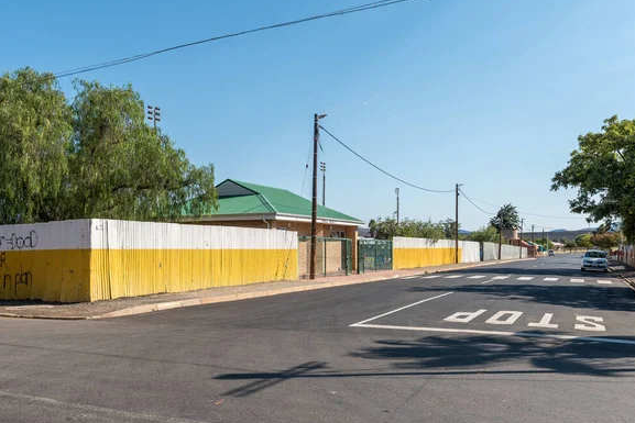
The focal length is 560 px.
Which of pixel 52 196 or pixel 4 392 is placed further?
pixel 52 196

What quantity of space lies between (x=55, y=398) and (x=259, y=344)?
3907 mm

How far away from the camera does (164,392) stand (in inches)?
246

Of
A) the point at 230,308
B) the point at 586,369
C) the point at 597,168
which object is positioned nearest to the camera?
the point at 586,369

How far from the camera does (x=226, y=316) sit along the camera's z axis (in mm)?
13507

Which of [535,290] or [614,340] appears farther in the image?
[535,290]

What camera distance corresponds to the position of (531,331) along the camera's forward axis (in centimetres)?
1134

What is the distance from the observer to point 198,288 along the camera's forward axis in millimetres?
19964

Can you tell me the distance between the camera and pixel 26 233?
17.0m

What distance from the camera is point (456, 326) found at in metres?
11.8

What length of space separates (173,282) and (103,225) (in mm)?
3661

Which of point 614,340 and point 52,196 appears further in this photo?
point 52,196

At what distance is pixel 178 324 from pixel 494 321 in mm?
7116

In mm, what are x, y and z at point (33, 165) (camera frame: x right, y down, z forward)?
(-9354, -1521, 18237)

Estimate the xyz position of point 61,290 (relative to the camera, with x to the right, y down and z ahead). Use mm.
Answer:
(-7410, 2291, 15985)

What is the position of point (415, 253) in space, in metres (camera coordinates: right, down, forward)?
(8.19, 3.50, 46.53)

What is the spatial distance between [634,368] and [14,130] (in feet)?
60.3

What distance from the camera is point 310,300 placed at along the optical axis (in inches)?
708

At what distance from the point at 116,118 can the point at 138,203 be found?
11.5 feet

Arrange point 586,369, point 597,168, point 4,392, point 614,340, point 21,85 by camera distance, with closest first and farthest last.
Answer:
point 4,392
point 586,369
point 614,340
point 21,85
point 597,168

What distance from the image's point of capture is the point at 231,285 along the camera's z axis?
22.0m

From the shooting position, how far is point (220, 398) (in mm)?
6024

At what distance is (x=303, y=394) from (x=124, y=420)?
1.92m
